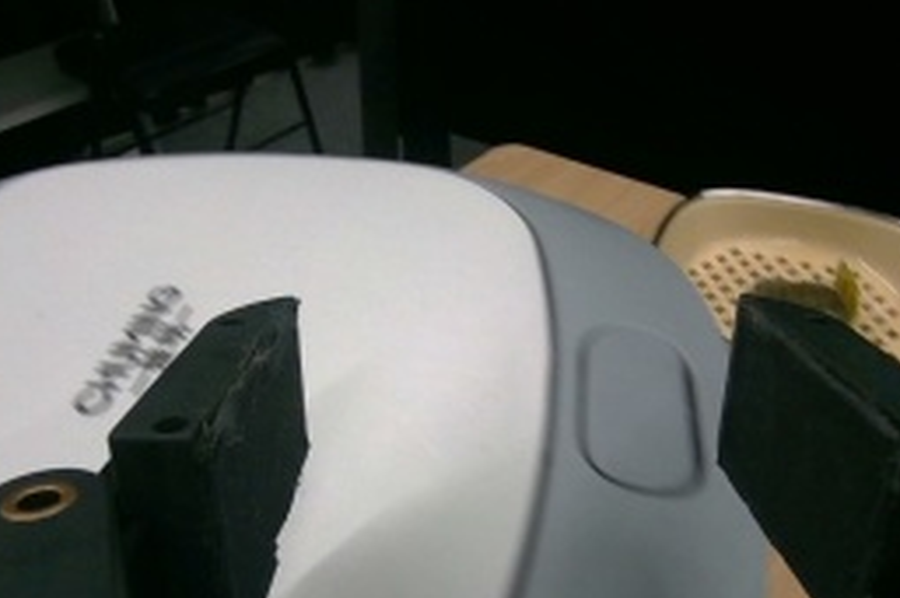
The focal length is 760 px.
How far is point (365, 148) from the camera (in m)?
1.840
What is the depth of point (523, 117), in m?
1.561
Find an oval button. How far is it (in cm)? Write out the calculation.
Location: (642, 410)
Opposite edges: (579, 410), (695, 410)
Span in the image = 695 - 579 = 116 px
True span ≈ 2.2 cm
Depth = focal length · true span / span in the image = 760 · 2.2 / 116 = 14.4 cm
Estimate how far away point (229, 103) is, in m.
2.186
